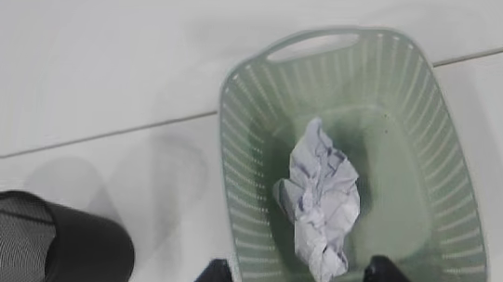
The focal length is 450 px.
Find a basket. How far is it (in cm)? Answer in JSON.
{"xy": [366, 81], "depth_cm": 36.9}
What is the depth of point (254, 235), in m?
0.33
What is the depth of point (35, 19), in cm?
48.2
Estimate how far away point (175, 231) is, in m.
0.40
